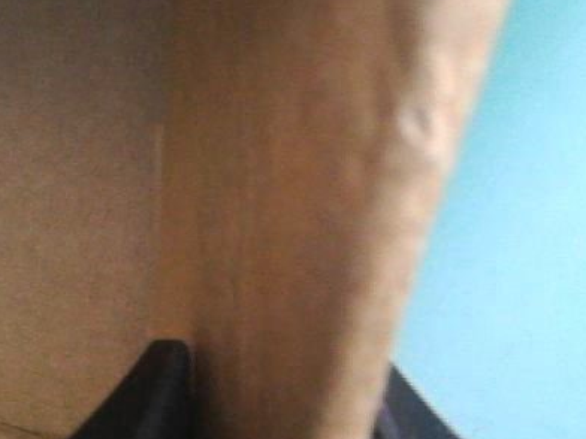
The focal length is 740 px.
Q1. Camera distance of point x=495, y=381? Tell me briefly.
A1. Close to 23.1 cm.

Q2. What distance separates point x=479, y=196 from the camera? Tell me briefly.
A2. Somewhere near 25.4 cm.

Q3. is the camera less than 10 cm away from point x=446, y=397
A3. No.

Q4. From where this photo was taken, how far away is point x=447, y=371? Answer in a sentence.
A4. I'd say 23.0 cm.

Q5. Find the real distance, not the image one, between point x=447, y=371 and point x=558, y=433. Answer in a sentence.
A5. The distance is about 3.5 cm.

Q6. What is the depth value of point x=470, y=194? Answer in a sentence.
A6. That's 25.3 cm.

